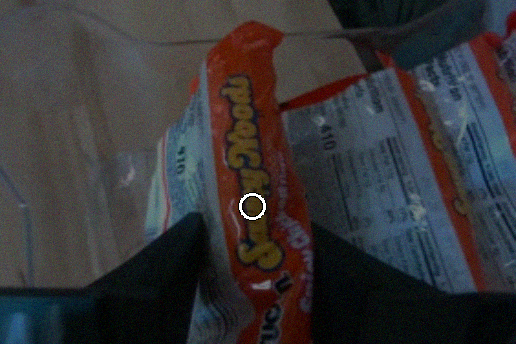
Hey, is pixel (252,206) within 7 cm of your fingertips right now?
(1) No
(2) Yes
2
